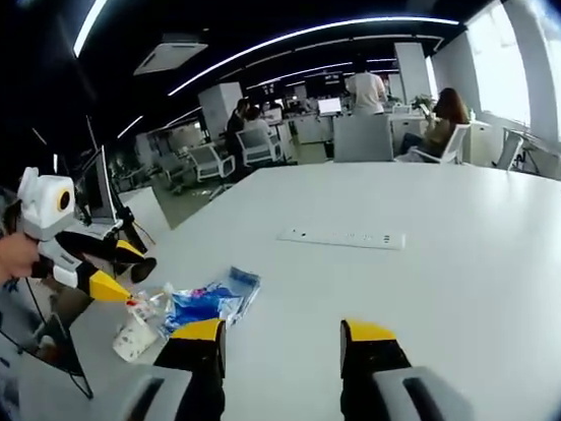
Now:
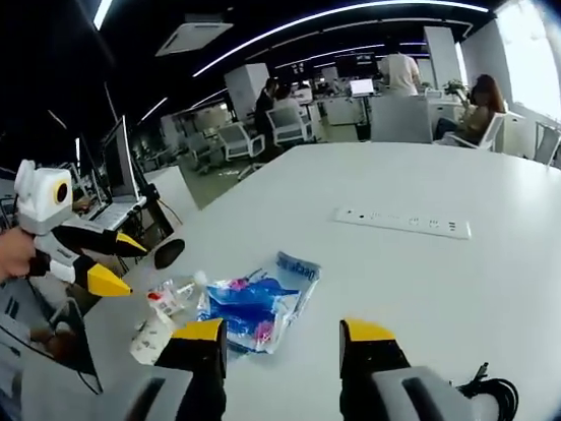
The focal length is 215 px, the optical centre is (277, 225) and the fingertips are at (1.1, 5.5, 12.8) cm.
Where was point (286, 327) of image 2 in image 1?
[231, 325]
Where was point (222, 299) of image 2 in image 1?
[183, 303]
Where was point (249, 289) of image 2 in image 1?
[206, 296]
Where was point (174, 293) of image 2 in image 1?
[147, 301]
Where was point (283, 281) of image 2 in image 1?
[232, 289]
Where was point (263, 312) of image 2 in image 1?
[213, 311]
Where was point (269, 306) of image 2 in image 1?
[216, 306]
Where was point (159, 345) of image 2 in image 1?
[136, 341]
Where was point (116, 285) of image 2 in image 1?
[114, 290]
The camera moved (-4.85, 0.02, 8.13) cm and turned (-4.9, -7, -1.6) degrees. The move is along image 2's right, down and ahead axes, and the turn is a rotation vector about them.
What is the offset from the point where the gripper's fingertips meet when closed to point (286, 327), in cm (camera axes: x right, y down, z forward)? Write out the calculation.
Match in image 1: (231, 325)
Lens distortion: too large to triangulate
Depth: about 26.6 cm
Right of the camera: about 1.3 cm
Down from the camera: about 13.9 cm
From the fingertips = (right, down, depth) - fingertips = (1.3, 13.9, 26.6) - (1.1, 5.5, 12.8) = (0.2, 8.4, 13.8) cm
Between the fingers? no
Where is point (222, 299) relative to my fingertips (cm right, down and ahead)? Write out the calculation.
Match in image 1: (183, 303)
Lens distortion: too large to triangulate
Depth: about 28.6 cm
Right of the camera: about -7.9 cm
Down from the camera: about 10.6 cm
From the fingertips = (right, down, depth) - fingertips = (-7.9, 10.6, 28.6) - (1.1, 5.5, 12.8) = (-9.0, 5.1, 15.8) cm
Between the fingers? no
